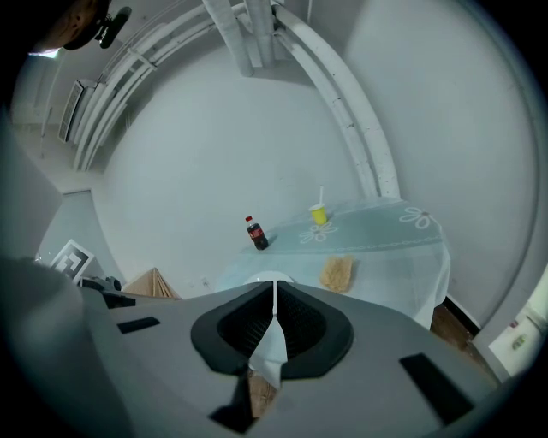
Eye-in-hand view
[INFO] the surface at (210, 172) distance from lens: 100 centimeters.
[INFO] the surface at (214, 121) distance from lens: 88 centimeters.
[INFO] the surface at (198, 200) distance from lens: 107 centimeters.
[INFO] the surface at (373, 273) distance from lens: 21 centimeters.
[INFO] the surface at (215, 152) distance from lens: 96 centimeters.
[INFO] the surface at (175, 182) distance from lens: 104 centimeters.
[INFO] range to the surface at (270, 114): 85 centimeters.
